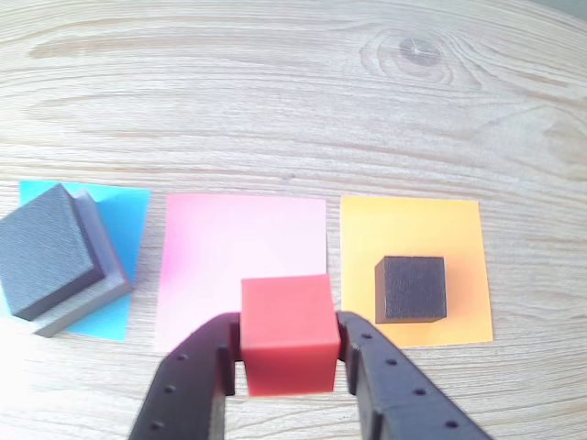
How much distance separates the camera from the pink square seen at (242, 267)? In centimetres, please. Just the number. 28.2
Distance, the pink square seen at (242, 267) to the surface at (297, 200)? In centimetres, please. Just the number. 6.2
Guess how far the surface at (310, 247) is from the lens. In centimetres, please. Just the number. 28.8
